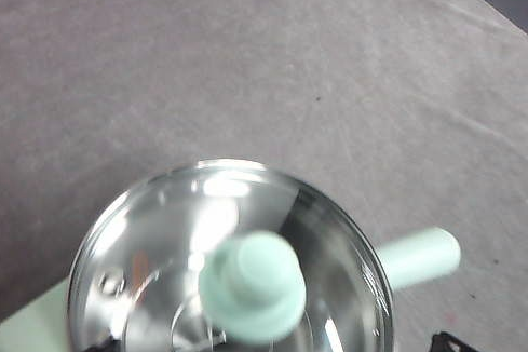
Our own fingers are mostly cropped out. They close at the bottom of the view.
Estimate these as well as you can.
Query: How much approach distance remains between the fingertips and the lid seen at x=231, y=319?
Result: 0.08 meters
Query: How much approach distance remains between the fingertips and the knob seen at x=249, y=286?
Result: 0.07 meters
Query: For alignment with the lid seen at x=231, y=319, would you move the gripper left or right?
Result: Left
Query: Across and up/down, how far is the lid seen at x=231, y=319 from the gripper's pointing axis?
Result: Left: 0.02 meters, down: 0.04 meters
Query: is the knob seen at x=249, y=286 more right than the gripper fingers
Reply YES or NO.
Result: NO
